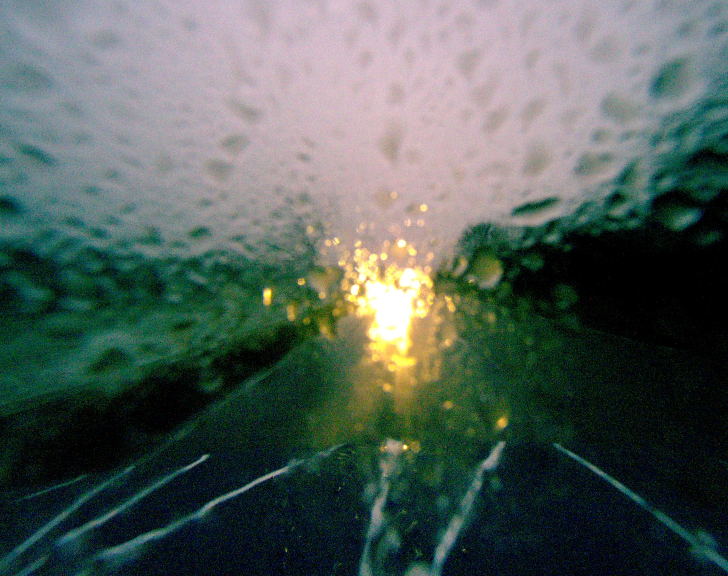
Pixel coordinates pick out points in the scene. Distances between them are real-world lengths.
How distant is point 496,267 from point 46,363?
35.5 meters

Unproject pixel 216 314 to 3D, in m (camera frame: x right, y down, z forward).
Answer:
(-20.09, 3.71, 46.12)

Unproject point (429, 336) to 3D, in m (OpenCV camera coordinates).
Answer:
(1.87, 1.38, 8.80)

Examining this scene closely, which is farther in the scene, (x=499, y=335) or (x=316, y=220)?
(x=316, y=220)

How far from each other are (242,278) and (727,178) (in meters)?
16.4

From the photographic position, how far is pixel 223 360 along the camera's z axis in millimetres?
7129

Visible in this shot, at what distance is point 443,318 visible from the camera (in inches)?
514

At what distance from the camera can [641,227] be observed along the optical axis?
38.3 feet

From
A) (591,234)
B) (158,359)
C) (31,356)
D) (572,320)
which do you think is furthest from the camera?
(31,356)

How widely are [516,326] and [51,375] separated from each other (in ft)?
72.0

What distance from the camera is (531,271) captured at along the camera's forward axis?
71.8 ft

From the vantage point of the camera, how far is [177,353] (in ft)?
69.8

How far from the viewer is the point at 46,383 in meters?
16.0

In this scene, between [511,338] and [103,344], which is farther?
[103,344]

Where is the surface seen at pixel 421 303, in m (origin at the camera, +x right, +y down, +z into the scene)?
(4.04, 1.08, 21.55)

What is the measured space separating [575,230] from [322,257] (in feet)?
50.5

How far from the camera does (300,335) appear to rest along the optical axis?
998 centimetres

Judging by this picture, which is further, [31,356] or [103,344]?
[103,344]

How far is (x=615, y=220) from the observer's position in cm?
1371

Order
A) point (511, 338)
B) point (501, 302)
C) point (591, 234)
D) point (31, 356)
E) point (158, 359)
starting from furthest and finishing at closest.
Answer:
point (31, 356) > point (501, 302) > point (158, 359) > point (591, 234) > point (511, 338)

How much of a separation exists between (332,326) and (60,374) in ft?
49.9

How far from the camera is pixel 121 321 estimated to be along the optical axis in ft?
134

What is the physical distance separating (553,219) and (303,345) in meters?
20.9
